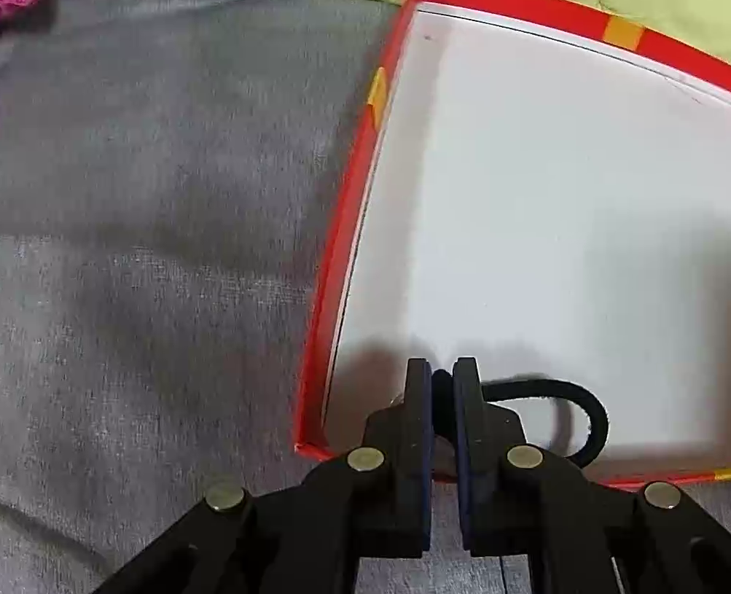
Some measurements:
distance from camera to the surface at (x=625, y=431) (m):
0.130
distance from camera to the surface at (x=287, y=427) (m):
0.137
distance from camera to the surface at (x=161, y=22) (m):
0.252
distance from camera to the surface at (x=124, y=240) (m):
0.163
